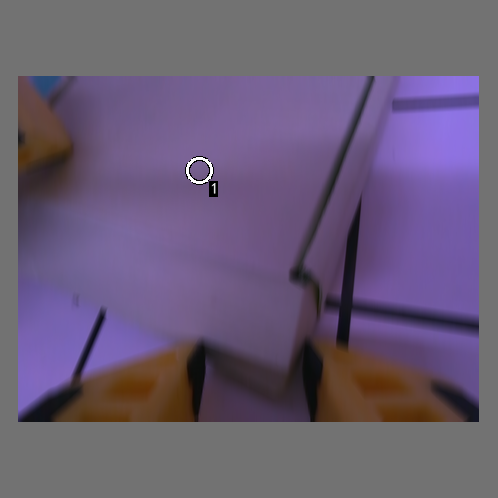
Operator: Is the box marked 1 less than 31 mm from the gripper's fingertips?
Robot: Nope.
